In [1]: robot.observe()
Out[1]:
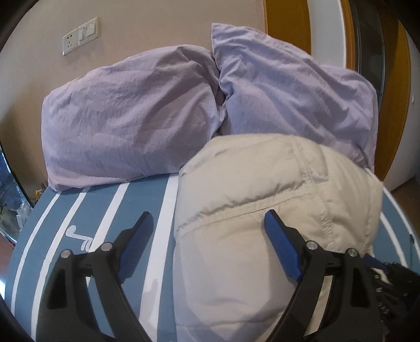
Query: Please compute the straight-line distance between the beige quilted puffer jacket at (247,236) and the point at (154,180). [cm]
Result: About 31.8 centimeters.
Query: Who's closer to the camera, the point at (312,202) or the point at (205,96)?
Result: It looks like the point at (312,202) is nearer.
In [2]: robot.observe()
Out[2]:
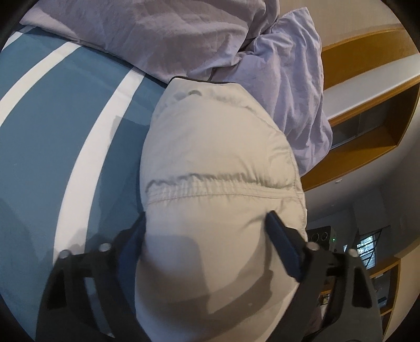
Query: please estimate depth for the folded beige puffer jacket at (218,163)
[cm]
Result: About 10.3 centimeters.
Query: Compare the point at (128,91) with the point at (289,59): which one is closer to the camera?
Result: Should be the point at (128,91).
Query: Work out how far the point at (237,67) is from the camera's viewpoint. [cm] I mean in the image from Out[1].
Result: 31.6 centimeters.
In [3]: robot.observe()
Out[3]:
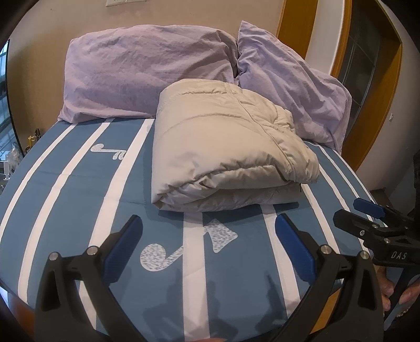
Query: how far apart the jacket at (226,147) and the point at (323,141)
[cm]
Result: It's about 62.4 centimeters.
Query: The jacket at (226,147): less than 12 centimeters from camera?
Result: no
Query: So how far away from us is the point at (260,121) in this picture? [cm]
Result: Looks like 24.9 centimeters.
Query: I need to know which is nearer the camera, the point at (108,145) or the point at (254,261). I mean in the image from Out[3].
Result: It looks like the point at (254,261) is nearer.
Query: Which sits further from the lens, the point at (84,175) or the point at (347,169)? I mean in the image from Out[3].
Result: the point at (347,169)
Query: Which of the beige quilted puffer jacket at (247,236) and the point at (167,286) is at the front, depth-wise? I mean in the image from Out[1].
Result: Going with the beige quilted puffer jacket at (247,236).
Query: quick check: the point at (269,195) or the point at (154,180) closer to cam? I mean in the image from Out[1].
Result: Closer: the point at (269,195)
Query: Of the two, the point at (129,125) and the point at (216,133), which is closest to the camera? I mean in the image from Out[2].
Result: The point at (216,133), it seems.
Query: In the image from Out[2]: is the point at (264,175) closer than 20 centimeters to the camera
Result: yes
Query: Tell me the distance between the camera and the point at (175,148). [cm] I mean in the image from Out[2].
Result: The depth is 11.0 centimeters.
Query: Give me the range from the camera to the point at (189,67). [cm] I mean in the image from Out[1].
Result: It's roughly 31.7 centimeters from the lens.
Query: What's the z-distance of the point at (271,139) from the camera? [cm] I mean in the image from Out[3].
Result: I'd say 21.8 centimeters.
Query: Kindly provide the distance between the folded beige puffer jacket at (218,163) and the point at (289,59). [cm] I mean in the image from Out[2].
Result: approx 34.4 centimeters
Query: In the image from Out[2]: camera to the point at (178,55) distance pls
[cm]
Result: About 22.1 centimeters.
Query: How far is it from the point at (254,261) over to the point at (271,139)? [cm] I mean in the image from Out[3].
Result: 17.7 centimeters
